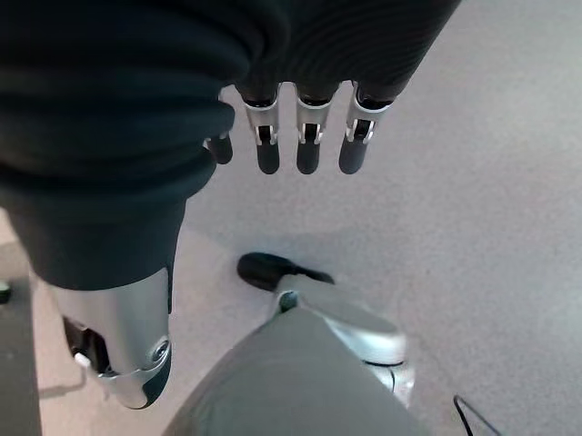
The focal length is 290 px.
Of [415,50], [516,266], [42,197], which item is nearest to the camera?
[42,197]

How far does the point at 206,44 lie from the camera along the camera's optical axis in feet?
0.188

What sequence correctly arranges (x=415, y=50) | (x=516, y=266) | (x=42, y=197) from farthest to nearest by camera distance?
(x=516, y=266) → (x=415, y=50) → (x=42, y=197)

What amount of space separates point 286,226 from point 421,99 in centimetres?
38.6

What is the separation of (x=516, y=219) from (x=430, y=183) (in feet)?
0.565

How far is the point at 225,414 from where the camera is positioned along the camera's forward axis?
0.136 meters

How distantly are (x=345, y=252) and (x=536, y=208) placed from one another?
0.375 m

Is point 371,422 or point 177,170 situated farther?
point 371,422

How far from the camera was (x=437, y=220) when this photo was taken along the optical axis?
578 millimetres

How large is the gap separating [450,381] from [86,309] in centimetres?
65.5

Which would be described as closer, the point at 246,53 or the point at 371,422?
the point at 246,53

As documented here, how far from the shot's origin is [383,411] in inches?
5.79

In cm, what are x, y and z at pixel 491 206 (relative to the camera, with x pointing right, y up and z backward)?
(41.9, 5.0, -56.9)

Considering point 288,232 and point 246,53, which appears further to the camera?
point 288,232

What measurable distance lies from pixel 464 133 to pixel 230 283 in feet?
1.873

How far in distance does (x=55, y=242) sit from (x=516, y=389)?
2.432 feet

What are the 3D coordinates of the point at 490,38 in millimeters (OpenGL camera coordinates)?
(444, 406, -600)

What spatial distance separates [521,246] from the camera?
557mm

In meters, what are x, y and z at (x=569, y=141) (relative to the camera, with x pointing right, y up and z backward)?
(0.578, 0.180, -0.565)

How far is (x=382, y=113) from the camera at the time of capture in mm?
142

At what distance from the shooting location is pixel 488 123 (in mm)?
584

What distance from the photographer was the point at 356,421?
0.135 m

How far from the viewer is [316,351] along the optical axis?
0.635ft
